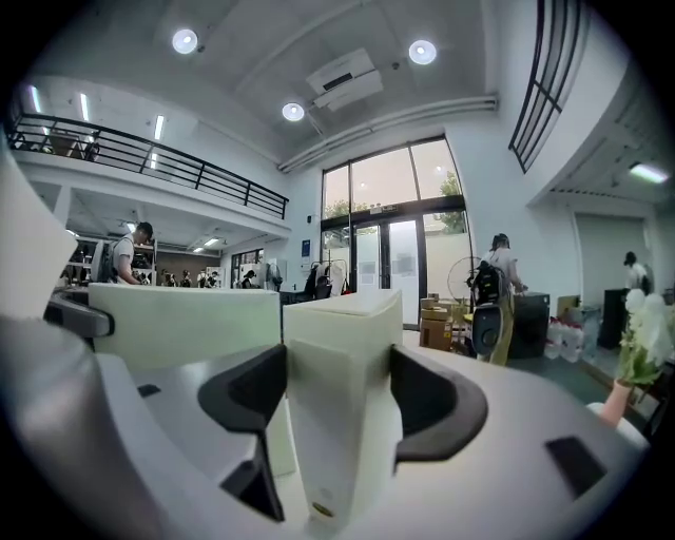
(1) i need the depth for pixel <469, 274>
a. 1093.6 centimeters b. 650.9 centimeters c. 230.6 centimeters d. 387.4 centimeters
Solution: c
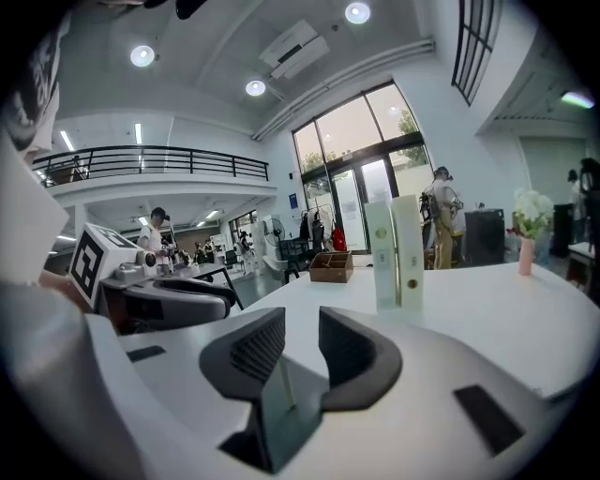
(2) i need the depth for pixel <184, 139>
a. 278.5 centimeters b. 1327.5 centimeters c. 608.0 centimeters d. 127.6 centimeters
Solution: a
